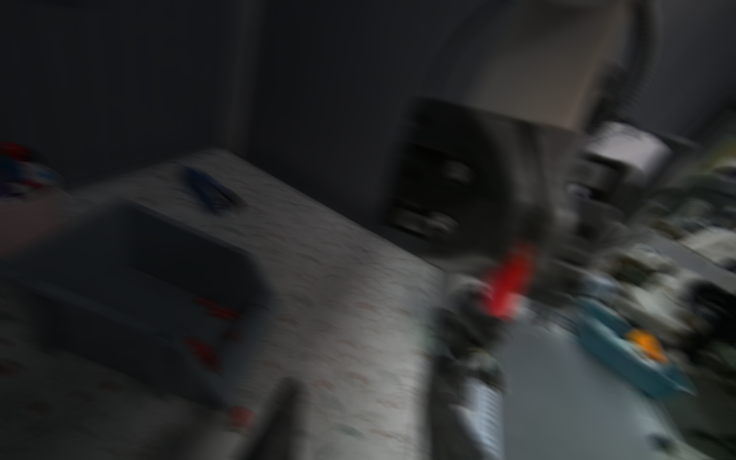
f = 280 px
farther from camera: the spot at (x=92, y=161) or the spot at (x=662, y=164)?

the spot at (x=92, y=161)

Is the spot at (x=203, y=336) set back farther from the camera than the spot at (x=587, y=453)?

no

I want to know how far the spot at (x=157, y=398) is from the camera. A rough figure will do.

13 in

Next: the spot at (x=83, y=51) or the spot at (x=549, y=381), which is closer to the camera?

the spot at (x=83, y=51)

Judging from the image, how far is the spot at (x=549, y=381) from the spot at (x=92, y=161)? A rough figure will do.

40 in

